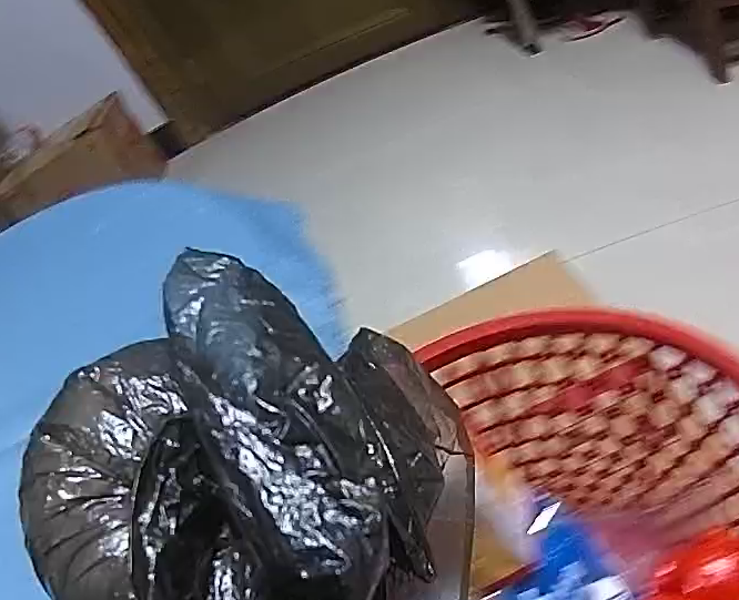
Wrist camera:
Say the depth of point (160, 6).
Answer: Maybe 2.34 m.
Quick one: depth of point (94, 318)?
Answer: Roughly 0.42 m.
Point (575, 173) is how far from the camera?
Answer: Roughly 1.48 m.
